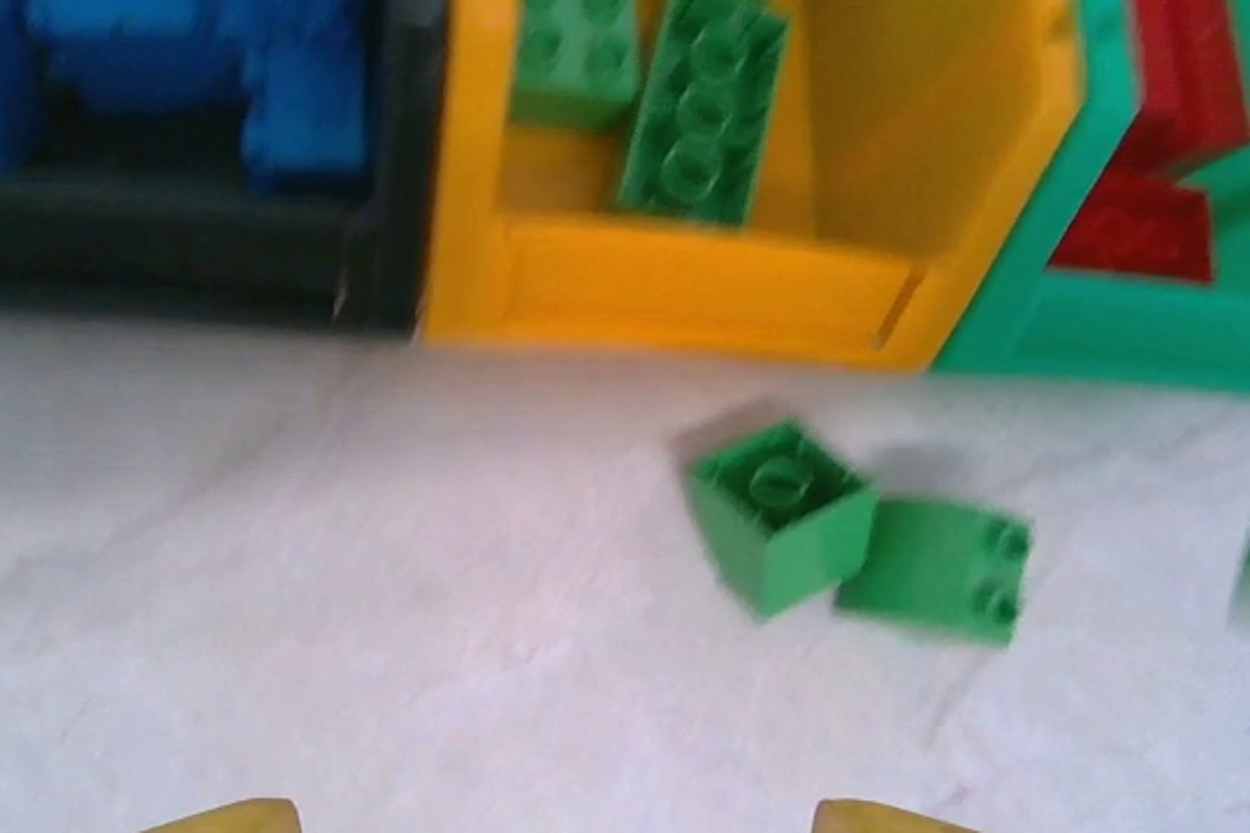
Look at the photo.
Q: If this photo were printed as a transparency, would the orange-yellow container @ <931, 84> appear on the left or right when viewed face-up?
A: right
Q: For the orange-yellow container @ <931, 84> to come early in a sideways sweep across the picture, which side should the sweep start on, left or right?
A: right
